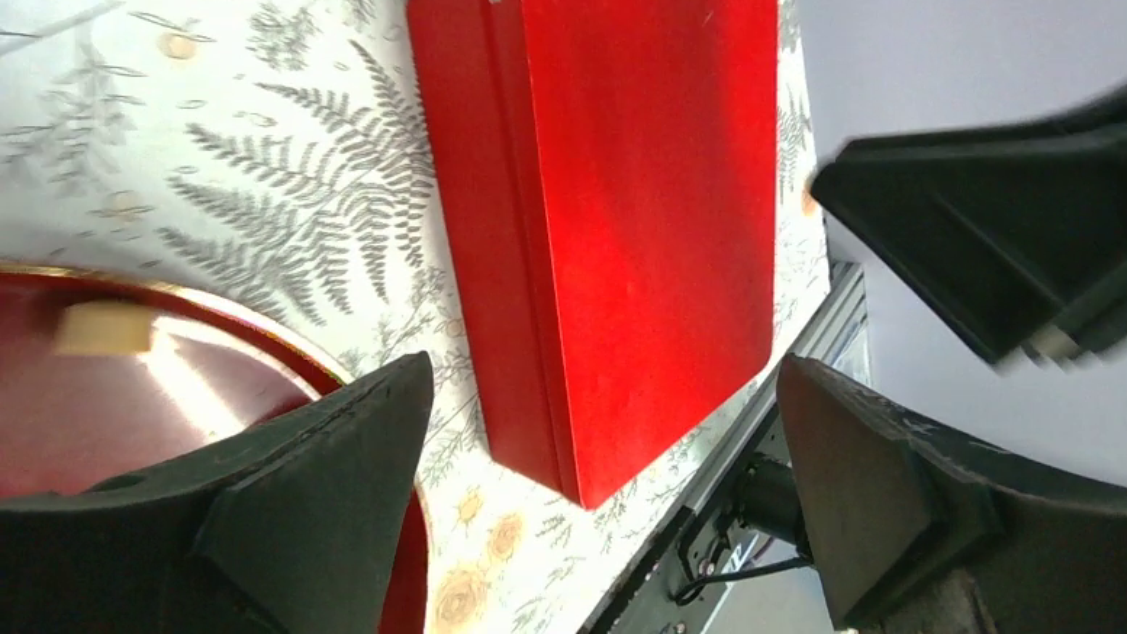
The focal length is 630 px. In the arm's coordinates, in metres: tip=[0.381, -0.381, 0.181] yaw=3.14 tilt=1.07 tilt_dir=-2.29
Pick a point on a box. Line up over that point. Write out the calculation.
Box: pixel (595, 67)
Going straight down, the gripper lands at: (303, 299)
Error right in the picture ≈ 0.099 m
Error up in the picture ≈ 0.097 m
Picture right, in the arm's axes = (cos(yaw), sin(yaw)) = (cos(3.14), sin(3.14)) = (-1.000, 0.002)
Picture up, in the arm's axes = (-sin(yaw), cos(yaw)) = (-0.002, -1.000)
Move = error right × picture right + error up × picture up = 0.099 × (-1.000, 0.002) + 0.097 × (-0.002, -1.000) = (-0.099, -0.097) m
Target = tip + move = (0.381, -0.381) + (-0.099, -0.097) = (0.282, -0.478) m
Length of the move = √((-0.099)² + (-0.097)²) = 0.139 m
Lined up before moving (within 0.02 m)? 0.139 ≥ 0.02, so no
